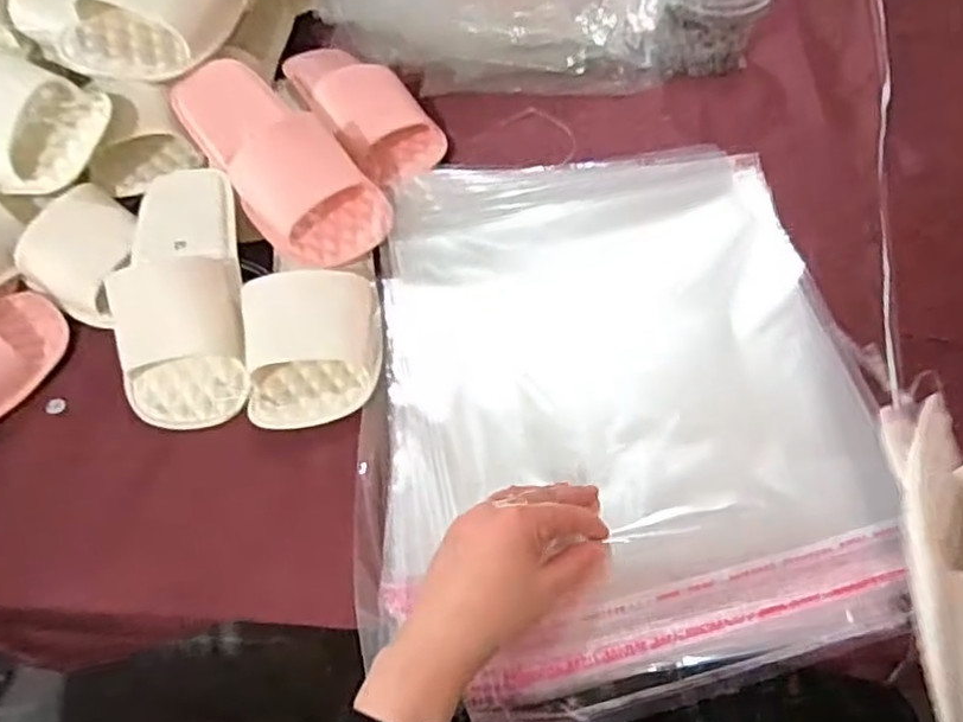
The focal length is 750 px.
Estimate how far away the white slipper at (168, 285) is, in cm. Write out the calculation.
Edges: (166, 175), (189, 431)
Real span across the line of sight ≈ 20.6 cm
Span in pixels = √((189 - 166)² + (431 - 175)²) = 257 px
Distance = focal length × real span / span in pixels = 750 × 20.6 / 257 = 60.1 cm
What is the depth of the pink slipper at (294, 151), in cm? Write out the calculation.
Edges: (196, 69), (362, 259)
Real span across the line of sight ≈ 21.1 cm
Span in pixels = √((362 - 196)² + (259 - 69)²) = 252 px
Distance = focal length × real span / span in pixels = 750 × 21.1 / 252 = 62.8 cm
